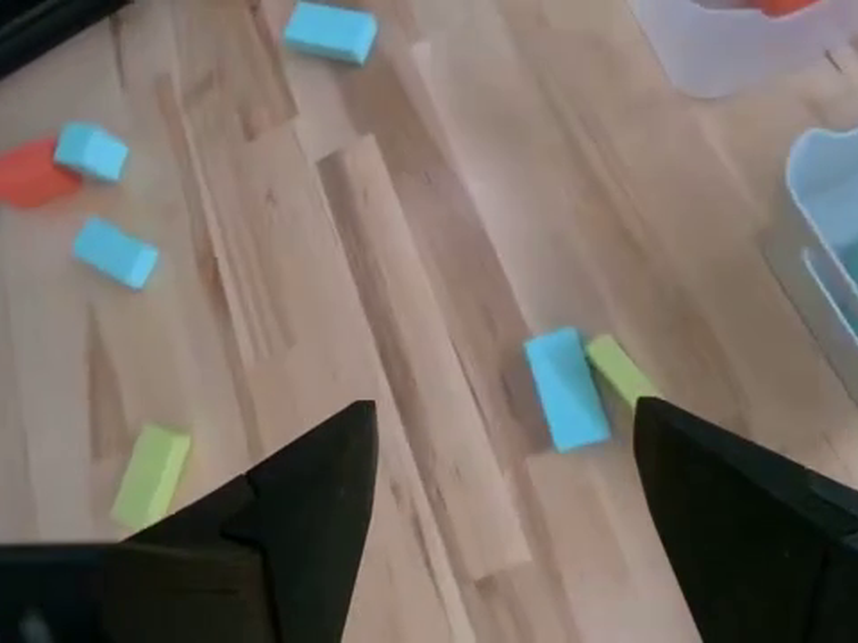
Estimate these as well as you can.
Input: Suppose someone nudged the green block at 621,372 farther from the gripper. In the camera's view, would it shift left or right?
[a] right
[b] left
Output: [a]
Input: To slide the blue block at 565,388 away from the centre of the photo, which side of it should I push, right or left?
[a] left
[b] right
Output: [a]
